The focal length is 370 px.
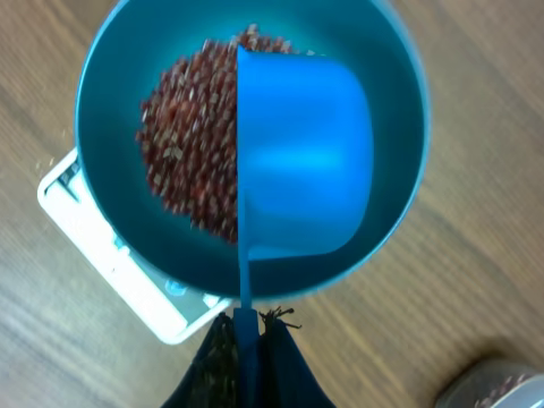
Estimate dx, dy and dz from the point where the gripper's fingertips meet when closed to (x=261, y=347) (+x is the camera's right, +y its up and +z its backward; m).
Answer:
(0.001, 0.004, 0.018)

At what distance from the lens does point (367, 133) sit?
0.20 meters

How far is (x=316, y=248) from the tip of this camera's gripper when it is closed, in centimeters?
10.1

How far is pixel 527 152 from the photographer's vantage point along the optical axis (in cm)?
28.6

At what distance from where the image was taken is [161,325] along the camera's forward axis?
10.46 inches

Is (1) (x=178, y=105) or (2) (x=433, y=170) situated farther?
(2) (x=433, y=170)

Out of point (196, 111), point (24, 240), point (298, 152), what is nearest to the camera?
point (298, 152)

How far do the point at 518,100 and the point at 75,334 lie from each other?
38.4 cm

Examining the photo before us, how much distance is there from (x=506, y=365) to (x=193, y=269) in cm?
24.4

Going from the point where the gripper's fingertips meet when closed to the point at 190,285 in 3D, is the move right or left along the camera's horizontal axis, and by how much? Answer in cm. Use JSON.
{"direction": "left", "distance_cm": 3.6}

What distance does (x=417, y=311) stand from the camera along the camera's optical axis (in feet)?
0.95

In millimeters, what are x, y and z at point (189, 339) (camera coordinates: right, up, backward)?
(-64, -105, -282)

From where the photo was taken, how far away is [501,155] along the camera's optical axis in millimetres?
285

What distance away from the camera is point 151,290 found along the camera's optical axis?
26.2 centimetres

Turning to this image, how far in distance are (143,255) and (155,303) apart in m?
0.10

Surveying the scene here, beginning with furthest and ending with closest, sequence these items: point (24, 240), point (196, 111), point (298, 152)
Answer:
point (24, 240)
point (196, 111)
point (298, 152)

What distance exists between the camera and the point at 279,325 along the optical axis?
8.3cm

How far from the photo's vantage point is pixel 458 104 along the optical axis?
0.28m

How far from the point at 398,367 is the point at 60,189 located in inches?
11.37

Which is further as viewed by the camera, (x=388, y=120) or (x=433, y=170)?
(x=433, y=170)

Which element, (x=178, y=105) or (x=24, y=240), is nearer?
(x=178, y=105)

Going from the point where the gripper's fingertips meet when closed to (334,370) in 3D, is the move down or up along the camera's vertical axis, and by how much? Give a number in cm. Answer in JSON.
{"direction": "down", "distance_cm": 9.6}

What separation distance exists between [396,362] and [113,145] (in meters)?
0.26

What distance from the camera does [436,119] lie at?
0.919 ft

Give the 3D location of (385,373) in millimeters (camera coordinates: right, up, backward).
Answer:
(90, -134, -293)

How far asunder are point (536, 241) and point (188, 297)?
0.27 meters

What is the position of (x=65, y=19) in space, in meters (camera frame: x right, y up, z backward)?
(-0.151, 0.134, -0.260)
